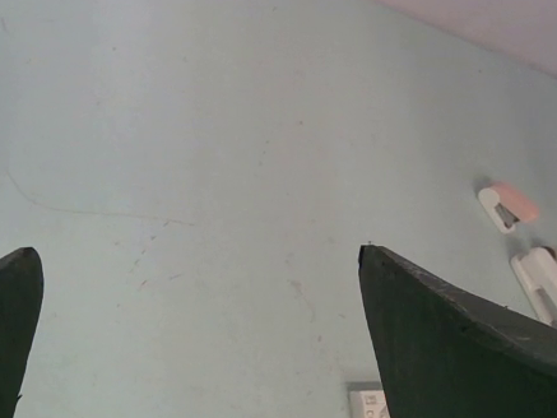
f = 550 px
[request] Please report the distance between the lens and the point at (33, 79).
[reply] Approx. 44.6 centimeters.
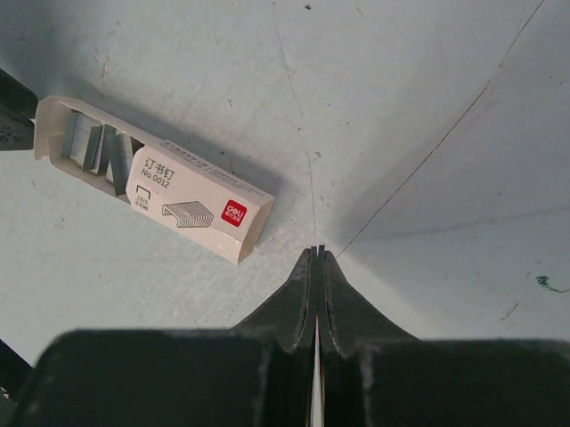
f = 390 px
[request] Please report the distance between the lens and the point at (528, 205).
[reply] Approx. 13.3 centimeters.
